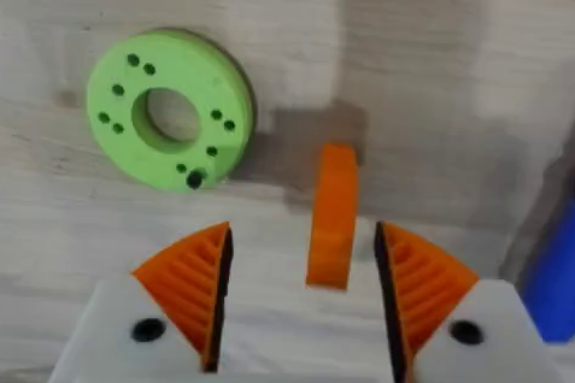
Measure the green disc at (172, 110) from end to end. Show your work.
Physical size ≈ 8.5 cm
Opposite edges: (105, 54), (235, 163)
Size in pixels = √((235 - 105)² + (163 - 54)²) = 170 px
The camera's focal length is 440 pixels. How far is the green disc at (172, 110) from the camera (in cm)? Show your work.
Distance from the camera = focal length × physical size / size in pixels = 440 × 8.5 / 170 = 22.0 cm
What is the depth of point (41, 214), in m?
0.30
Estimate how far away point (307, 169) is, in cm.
26.9
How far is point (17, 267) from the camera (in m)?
0.33
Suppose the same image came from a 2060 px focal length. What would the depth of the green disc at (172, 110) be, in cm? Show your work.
Distance from the camera = focal length × physical size / size in pixels = 2060 × 8.5 / 170 = 103.0 cm
